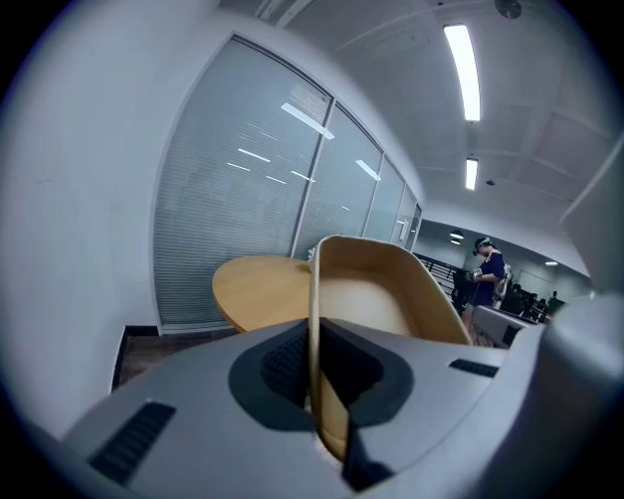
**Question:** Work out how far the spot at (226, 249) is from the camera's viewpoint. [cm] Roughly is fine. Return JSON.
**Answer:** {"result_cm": 104}

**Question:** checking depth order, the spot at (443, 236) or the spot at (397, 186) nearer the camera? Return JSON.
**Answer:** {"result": "spot at (397, 186)"}

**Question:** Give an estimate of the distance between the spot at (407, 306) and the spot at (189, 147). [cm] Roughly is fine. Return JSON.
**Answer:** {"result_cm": 123}

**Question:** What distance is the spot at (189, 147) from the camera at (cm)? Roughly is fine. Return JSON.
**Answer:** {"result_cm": 67}

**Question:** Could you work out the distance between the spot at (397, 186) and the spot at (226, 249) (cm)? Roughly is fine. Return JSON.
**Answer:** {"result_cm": 285}

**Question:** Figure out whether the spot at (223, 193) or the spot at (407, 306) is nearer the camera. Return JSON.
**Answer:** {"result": "spot at (407, 306)"}

